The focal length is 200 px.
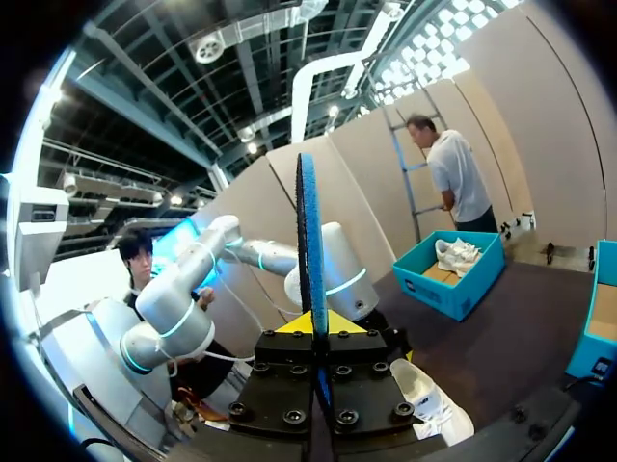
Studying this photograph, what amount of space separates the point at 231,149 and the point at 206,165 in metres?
0.93

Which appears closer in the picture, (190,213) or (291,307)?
(291,307)

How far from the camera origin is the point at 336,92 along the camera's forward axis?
5001 millimetres

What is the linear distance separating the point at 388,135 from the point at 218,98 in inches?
165.63

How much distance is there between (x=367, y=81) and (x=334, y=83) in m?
0.99

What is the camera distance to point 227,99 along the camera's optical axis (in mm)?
3786

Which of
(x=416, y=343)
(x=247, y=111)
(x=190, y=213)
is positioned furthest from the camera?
(x=190, y=213)

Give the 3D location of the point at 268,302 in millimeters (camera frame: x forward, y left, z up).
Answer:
(2047, 571, -707)

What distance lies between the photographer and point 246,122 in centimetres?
472.8

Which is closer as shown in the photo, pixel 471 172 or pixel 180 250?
pixel 471 172

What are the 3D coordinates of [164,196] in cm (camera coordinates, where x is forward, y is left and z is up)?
(473.9, 479.7, 122.2)

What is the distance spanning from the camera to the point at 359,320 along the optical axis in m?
0.37

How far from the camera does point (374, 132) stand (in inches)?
71.72

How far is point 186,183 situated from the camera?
5.16 meters

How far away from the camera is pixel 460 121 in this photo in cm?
149.5

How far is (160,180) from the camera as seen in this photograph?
442.3cm

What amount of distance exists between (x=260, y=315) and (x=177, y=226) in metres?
1.26

